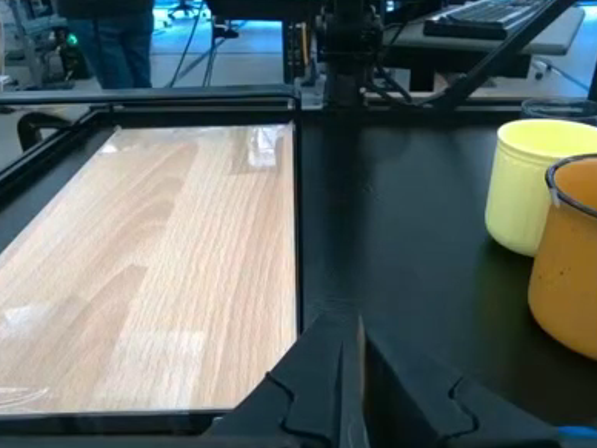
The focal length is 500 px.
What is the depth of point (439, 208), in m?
0.48
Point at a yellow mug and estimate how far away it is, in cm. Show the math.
Position in the image: (537, 140)
Edge pixels: (487, 228), (575, 121)
Apparent size = √((575 - 487)² + (228 - 121)²) = 139 px
Real size ≈ 10.7 cm
Depth = focal length × real size / apparent size = 500 × 10.7 / 139 = 38.5 cm
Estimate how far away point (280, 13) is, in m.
1.10
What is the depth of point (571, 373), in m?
0.30
